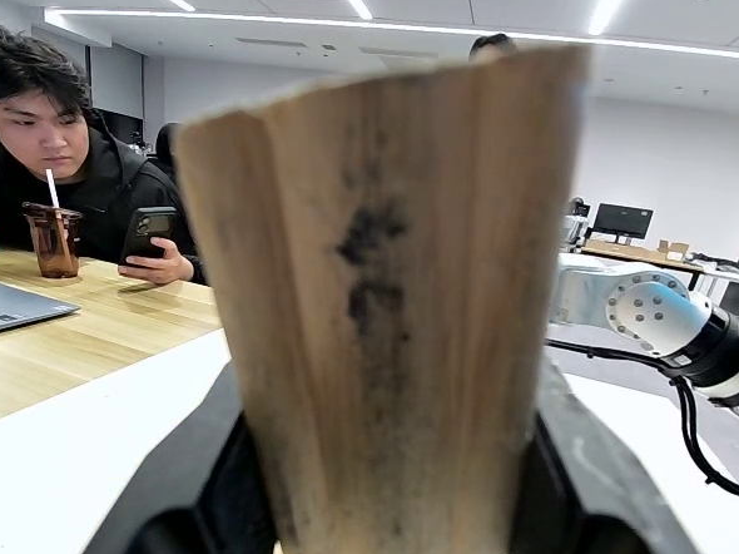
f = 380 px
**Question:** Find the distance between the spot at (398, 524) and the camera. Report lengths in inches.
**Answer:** about 2.4 in

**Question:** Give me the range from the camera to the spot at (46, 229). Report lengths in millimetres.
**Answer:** about 691 mm

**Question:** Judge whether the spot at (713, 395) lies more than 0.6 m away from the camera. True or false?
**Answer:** false

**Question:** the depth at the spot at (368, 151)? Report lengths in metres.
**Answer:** about 0.047 m

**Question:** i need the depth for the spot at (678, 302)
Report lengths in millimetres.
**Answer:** about 276 mm

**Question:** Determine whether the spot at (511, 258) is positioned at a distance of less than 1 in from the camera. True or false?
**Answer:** false

